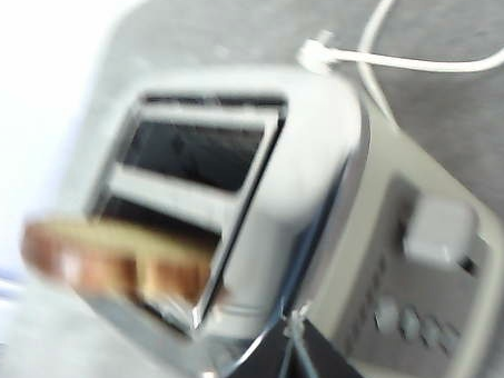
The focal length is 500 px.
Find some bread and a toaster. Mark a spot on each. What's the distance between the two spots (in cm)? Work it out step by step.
Bread: pixel (99, 257), depth ~ 21.2 cm
Toaster: pixel (336, 224), depth ~ 20.1 cm
Gap across the image ~ 10.0 cm
Depth gap = 21.2 - 20.1 = 1.1 cm
Straight-line distance = sqrt(gap across the image**2 + depth gap**2) = sqrt(10.0**2 + 1.1**2) = 10.1 cm
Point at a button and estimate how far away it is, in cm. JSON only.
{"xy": [386, 305], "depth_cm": 23.1}
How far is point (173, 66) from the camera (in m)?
0.781
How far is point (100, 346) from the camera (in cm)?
65.0
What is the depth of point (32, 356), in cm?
78.5
